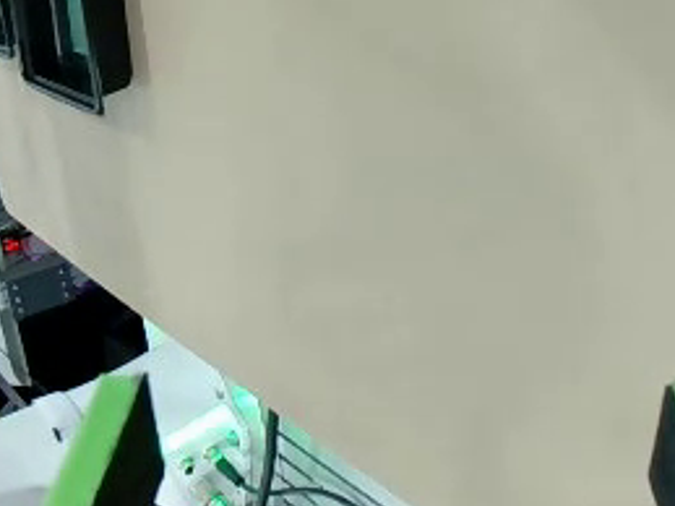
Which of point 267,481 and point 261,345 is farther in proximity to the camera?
point 267,481

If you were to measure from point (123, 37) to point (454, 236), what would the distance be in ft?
0.927

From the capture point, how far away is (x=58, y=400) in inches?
35.50

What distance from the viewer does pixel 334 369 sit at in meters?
0.480

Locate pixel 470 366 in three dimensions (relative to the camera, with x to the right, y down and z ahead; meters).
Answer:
(0.055, 0.048, 0.389)

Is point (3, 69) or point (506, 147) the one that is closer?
point (506, 147)

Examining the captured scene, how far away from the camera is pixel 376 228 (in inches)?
16.15

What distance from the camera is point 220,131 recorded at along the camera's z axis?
1.631 feet

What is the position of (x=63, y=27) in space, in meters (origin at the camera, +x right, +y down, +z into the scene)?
(-0.197, -0.157, 0.634)

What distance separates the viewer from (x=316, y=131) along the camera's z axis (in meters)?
0.423

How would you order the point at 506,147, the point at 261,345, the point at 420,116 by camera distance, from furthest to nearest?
the point at 261,345 > the point at 420,116 > the point at 506,147

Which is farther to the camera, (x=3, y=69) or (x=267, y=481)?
(x=267, y=481)

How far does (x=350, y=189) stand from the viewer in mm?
418

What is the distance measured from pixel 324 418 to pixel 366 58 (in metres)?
0.215

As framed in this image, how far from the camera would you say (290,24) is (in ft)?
1.356

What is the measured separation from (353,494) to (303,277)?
0.393 metres

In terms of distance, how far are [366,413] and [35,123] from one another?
0.438 metres

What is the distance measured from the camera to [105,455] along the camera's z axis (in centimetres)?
11.7

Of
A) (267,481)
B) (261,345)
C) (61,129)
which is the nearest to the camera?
(261,345)

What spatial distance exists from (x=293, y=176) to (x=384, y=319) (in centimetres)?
8.3

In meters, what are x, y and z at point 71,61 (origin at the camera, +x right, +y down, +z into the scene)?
(-0.191, -0.133, 0.638)

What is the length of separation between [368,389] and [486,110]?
178mm

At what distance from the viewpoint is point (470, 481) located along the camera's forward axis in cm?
41.8
